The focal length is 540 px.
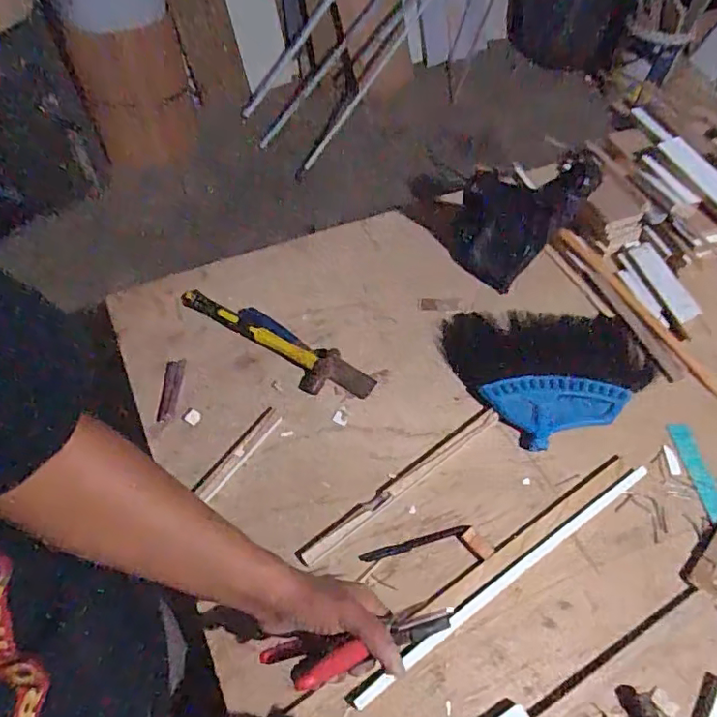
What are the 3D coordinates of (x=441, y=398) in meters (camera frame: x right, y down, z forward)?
(0.129, 0.061, 0.816)

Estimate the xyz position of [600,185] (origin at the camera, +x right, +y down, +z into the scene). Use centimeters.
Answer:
(41.0, -29.2, 89.2)

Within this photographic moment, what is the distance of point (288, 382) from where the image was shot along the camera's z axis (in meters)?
0.832

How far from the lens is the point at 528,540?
69.7 cm

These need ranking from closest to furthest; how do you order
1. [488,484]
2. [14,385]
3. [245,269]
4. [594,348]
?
[14,385] < [488,484] < [594,348] < [245,269]

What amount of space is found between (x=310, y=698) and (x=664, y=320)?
76.5 cm

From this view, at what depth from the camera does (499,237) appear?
0.929m

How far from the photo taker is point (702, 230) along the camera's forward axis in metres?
0.918

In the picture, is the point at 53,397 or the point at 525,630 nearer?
the point at 53,397

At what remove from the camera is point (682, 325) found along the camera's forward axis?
85.6 centimetres

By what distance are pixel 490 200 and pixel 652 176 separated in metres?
0.307

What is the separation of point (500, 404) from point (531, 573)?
0.241 meters

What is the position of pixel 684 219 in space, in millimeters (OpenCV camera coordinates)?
(575, -245, 916)

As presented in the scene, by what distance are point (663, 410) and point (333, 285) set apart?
56.5 cm

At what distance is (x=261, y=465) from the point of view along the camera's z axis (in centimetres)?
76.8

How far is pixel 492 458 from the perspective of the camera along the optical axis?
76.7 centimetres

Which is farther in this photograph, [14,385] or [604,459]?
[604,459]

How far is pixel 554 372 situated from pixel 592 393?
0.214 ft

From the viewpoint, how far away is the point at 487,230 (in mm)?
928

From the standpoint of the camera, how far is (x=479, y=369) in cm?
84.5

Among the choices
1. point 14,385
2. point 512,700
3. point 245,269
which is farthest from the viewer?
point 245,269

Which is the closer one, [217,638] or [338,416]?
[217,638]

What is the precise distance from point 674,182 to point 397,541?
0.790 m
